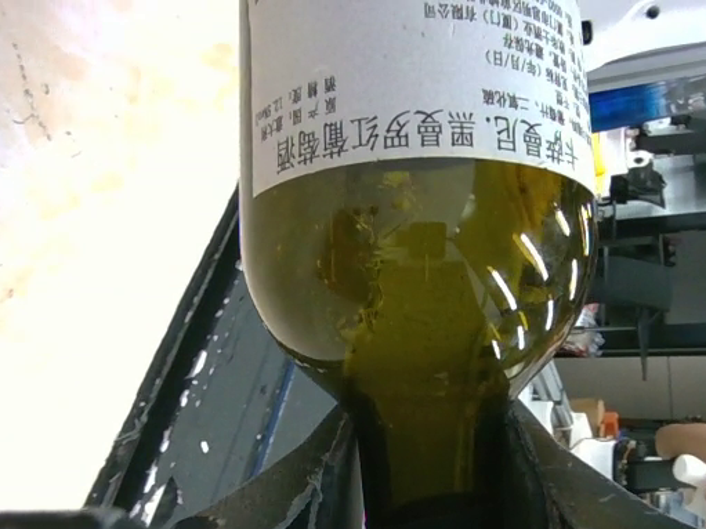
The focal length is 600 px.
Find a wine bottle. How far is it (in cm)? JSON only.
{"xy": [416, 199], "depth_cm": 9.6}
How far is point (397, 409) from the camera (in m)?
0.111
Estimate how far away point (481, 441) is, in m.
0.113
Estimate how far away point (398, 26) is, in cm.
9.7
